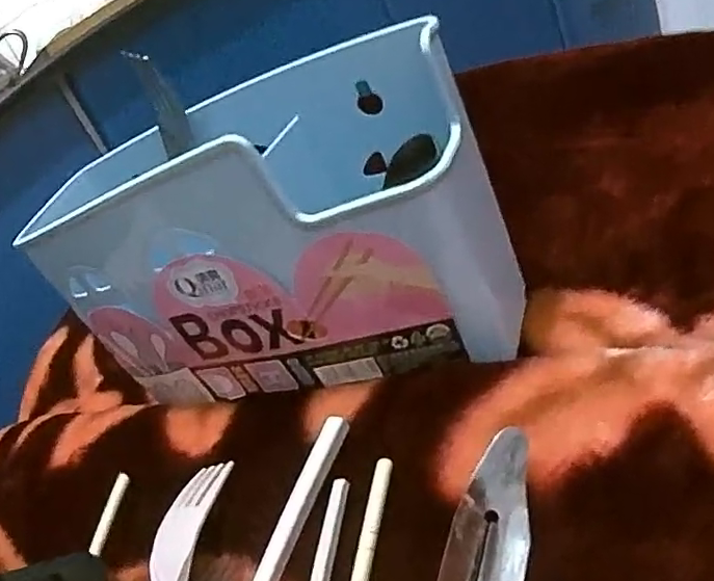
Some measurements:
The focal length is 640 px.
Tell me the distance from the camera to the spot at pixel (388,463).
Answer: 195 millimetres, roughly.
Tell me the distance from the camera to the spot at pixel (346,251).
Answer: 208 millimetres, roughly.
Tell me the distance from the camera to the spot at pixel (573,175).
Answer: 293 millimetres, roughly.
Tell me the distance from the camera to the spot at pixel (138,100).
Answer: 768 millimetres, roughly.
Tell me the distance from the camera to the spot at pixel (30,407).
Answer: 437 millimetres, roughly.
